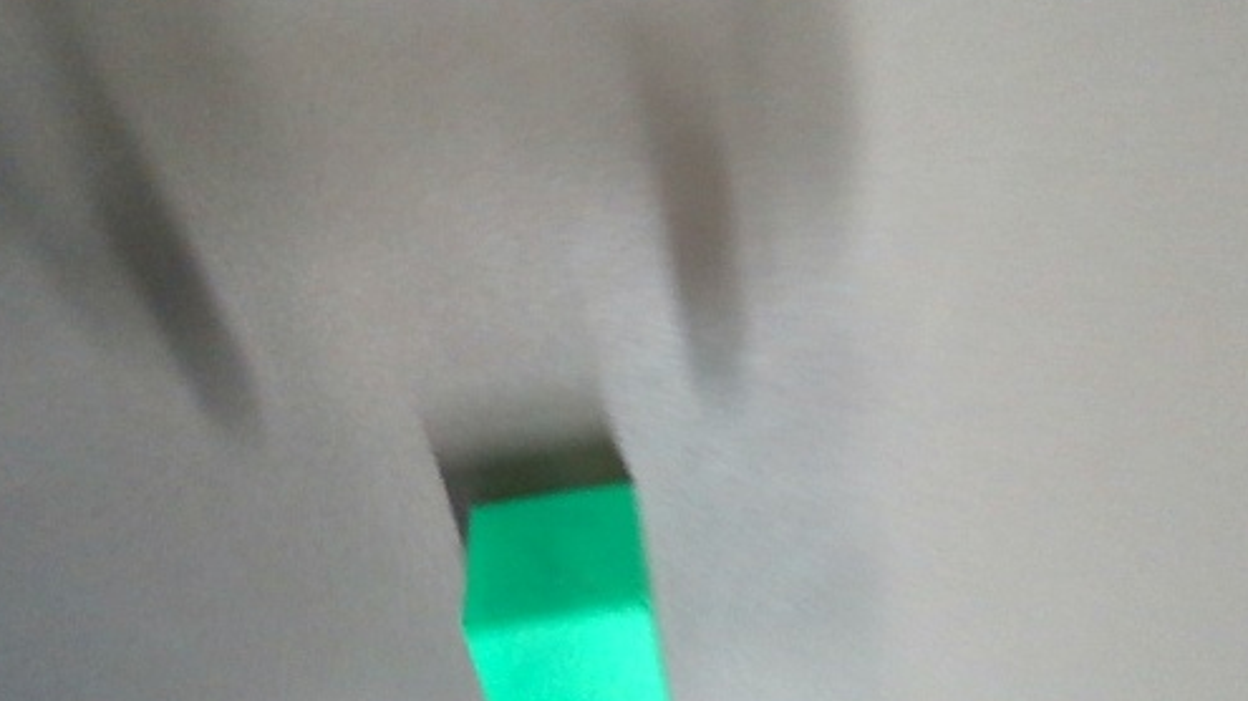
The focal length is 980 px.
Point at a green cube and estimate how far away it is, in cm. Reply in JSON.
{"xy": [563, 639], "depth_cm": 15.6}
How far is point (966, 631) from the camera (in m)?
0.21
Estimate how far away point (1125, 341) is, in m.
0.17
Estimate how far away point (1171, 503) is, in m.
0.20
